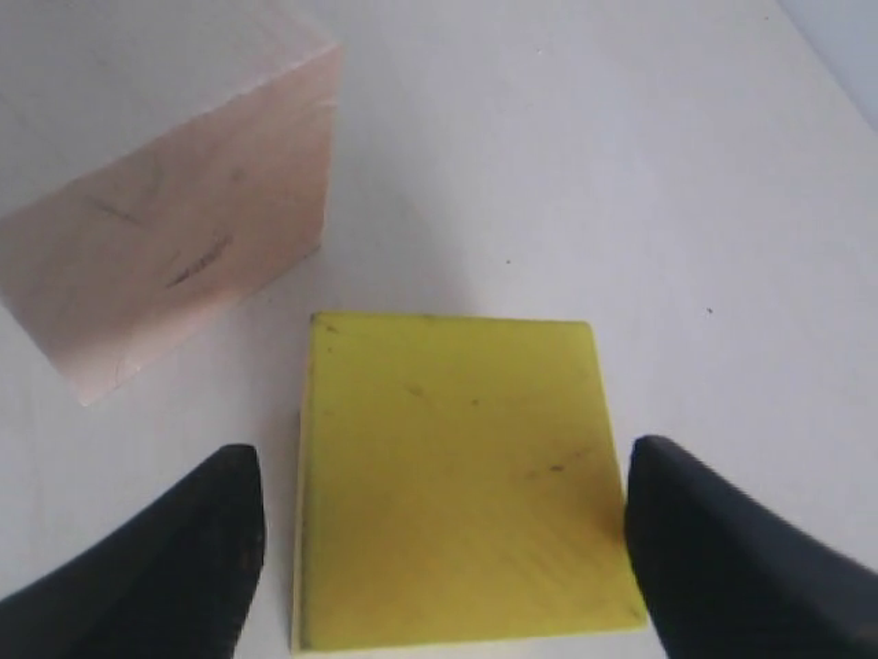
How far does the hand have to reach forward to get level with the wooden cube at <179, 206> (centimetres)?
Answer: That'd be 3.8 cm.
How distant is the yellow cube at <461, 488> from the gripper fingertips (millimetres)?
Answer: That's about 5 mm.
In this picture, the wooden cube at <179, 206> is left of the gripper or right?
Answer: Left, that's it.
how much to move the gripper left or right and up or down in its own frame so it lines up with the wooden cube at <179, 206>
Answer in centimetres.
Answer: Shift 5.4 cm left and 4.3 cm up.
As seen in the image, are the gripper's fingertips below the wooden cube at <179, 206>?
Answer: Yes.
